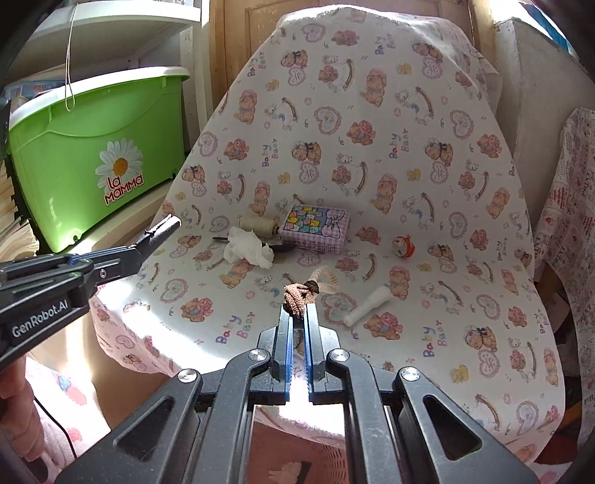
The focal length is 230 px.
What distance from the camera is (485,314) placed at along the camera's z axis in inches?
6.51

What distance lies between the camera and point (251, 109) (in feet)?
0.844

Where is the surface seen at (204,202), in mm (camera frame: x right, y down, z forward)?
(-144, -75, 329)

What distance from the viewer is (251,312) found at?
19.4cm

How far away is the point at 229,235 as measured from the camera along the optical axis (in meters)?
0.275

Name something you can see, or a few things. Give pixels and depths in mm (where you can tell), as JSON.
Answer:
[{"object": "brown hair tie", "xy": [297, 295]}, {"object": "small orange toy", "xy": [402, 245], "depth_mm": 234}, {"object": "white cylinder", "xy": [369, 303], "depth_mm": 186}, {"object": "cream thread spool", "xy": [257, 225]}, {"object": "patterned tin", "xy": [315, 228], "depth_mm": 250}, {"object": "crumpled white tissue", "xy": [248, 250], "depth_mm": 242}]

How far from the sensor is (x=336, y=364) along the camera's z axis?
0.073 meters

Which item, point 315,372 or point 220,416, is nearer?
point 220,416

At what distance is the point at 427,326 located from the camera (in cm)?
16.8

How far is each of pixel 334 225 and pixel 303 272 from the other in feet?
0.207

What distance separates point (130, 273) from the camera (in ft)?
0.414

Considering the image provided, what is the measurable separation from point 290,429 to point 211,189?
0.313 metres

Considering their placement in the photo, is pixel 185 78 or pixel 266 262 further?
pixel 185 78

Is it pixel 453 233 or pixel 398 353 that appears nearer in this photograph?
pixel 398 353

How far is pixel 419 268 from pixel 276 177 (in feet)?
0.701

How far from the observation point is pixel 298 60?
214mm

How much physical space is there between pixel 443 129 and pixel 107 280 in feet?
1.131

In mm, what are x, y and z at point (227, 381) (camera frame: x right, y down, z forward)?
(-23, 43, 64)
